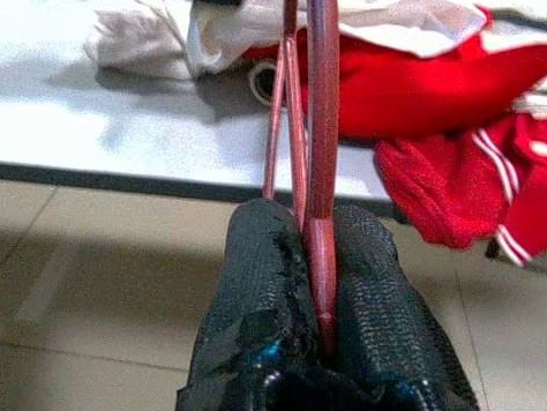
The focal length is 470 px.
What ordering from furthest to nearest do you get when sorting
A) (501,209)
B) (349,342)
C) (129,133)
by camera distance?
(129,133)
(501,209)
(349,342)

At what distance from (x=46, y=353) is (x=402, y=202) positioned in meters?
0.868

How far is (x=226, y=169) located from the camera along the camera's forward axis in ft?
0.964

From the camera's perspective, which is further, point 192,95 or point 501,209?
point 192,95

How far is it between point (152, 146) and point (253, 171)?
0.073 meters

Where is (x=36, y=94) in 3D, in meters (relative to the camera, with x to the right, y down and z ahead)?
(-0.184, -0.086, 0.352)

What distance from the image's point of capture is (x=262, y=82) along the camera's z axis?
1.122 ft

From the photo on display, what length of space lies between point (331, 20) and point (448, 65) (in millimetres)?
247

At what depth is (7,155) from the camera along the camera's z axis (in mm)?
297

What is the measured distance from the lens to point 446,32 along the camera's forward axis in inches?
12.04

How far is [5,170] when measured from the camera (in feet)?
0.971

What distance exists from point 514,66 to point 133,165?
236 mm

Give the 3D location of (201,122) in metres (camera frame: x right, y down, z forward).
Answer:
(-0.052, -0.059, 0.329)

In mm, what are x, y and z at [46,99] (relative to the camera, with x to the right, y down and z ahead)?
(-172, -80, 346)

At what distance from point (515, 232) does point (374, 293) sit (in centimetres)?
23.1

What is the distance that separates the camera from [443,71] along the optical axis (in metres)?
0.276

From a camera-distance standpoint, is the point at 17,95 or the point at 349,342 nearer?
the point at 349,342

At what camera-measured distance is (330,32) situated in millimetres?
59

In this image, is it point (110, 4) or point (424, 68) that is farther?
point (110, 4)

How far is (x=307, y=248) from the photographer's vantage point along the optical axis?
71mm

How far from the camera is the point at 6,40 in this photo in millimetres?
415

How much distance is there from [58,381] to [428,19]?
881mm

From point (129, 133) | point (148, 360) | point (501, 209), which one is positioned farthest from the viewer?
point (148, 360)
